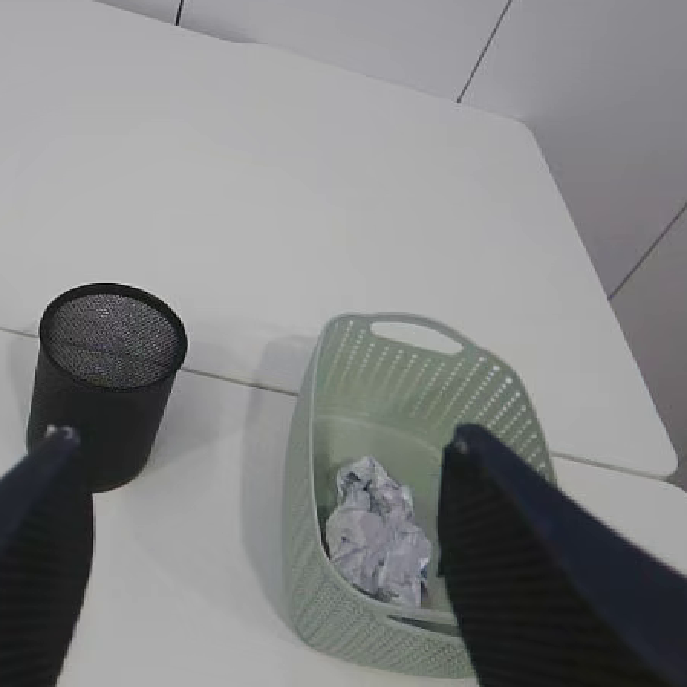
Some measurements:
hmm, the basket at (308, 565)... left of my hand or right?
right
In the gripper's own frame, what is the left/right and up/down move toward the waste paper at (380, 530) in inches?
2.9 to the right, 9.6 down
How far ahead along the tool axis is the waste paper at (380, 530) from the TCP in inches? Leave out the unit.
9.8
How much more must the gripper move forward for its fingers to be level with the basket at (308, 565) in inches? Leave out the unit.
7.6
